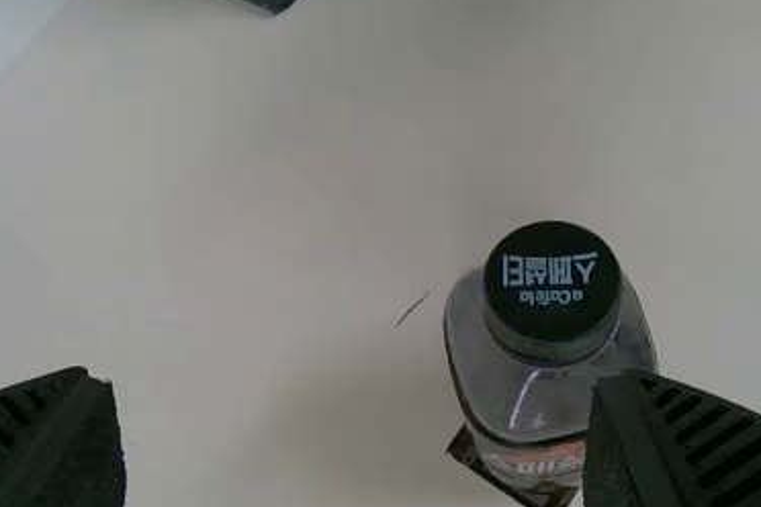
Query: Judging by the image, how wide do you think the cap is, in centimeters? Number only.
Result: 3.6
